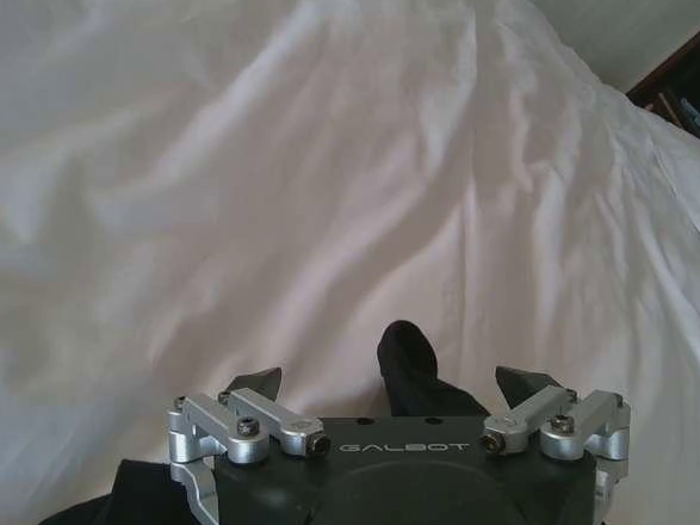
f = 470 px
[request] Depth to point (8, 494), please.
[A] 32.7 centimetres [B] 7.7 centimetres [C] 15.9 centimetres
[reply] C
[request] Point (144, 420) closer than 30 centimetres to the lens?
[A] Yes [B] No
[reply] A
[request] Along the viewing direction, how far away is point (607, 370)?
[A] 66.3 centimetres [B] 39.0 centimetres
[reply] B
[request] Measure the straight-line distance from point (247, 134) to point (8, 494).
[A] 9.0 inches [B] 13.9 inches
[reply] A
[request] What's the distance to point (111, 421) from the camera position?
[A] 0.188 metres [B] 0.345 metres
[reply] A
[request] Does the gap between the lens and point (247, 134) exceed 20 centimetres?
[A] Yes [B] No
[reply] A
